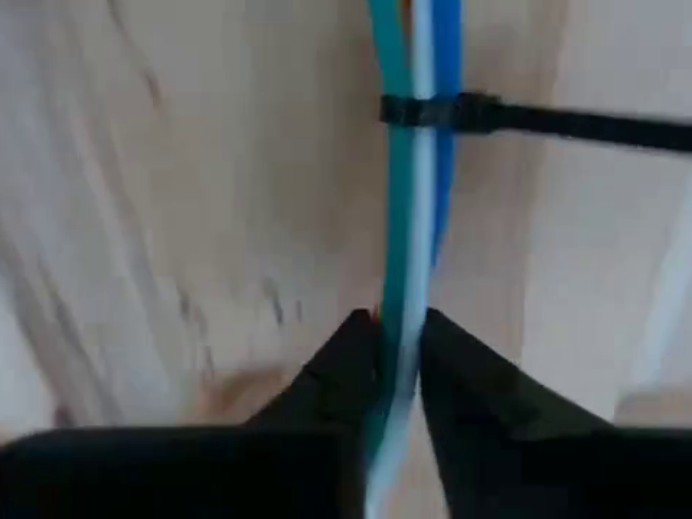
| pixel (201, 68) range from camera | 9 cm |
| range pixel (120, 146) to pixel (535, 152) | 9 cm |
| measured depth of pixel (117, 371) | 12 cm |
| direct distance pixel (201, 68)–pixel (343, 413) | 7 cm |
